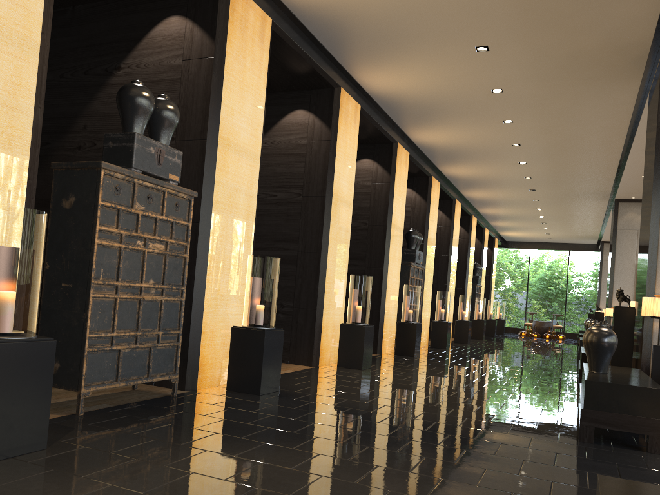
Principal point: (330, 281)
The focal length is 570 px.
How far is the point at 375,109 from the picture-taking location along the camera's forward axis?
993 centimetres

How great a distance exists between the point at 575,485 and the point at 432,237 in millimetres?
11104

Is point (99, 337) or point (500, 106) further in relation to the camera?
point (500, 106)

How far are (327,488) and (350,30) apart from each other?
590 cm

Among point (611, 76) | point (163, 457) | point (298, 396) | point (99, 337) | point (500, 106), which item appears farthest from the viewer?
point (500, 106)

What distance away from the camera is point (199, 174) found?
5.70 meters

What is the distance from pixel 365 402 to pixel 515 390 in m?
2.70

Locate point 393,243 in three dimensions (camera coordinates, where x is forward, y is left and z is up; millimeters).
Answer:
(11358, -1264, 756)

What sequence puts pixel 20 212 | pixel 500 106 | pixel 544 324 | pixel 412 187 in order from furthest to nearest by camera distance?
1. pixel 544 324
2. pixel 412 187
3. pixel 500 106
4. pixel 20 212

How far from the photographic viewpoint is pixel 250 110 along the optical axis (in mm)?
6283

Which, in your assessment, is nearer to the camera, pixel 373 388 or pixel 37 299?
pixel 37 299

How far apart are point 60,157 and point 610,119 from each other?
848 cm

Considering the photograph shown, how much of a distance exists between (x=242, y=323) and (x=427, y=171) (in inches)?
343

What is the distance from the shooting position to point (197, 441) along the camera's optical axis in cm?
382

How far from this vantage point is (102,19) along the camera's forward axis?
634 centimetres

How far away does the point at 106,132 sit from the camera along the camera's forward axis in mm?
6225

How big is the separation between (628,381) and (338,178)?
5.07 metres

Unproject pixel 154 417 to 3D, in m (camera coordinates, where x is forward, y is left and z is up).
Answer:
(4.40, 1.35, -1.05)

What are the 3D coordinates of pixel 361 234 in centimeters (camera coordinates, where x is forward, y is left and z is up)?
(1128, -63, 93)

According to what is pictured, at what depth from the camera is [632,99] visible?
28.4 feet

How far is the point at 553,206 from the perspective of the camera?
1773 cm

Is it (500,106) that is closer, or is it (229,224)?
(229,224)

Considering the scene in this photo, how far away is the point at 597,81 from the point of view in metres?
8.10
